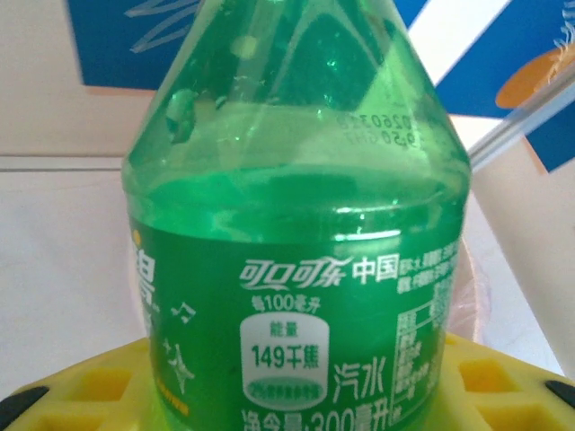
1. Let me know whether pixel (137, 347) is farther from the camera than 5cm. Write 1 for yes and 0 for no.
1
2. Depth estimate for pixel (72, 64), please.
41.6cm
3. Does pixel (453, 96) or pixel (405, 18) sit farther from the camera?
Pixel (453, 96)
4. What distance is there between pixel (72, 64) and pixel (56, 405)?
46.9cm
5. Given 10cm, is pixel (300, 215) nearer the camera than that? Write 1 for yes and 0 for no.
1
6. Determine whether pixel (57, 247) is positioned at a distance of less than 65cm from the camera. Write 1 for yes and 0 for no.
1
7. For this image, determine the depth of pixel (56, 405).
5.8cm
